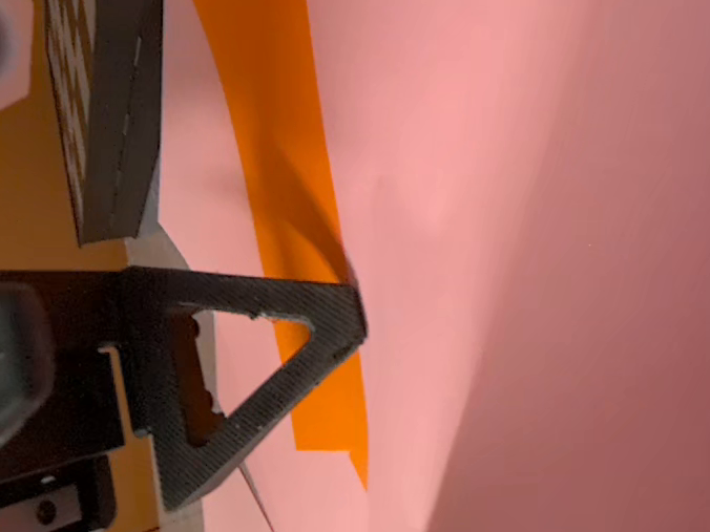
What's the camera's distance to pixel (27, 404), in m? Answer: around 0.114 metres
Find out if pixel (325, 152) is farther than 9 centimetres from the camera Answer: yes
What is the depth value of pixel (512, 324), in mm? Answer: around 132 millimetres
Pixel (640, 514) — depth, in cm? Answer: around 11.0 centimetres
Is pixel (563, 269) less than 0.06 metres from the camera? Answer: no
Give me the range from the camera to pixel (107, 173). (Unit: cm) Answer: around 46.3 centimetres
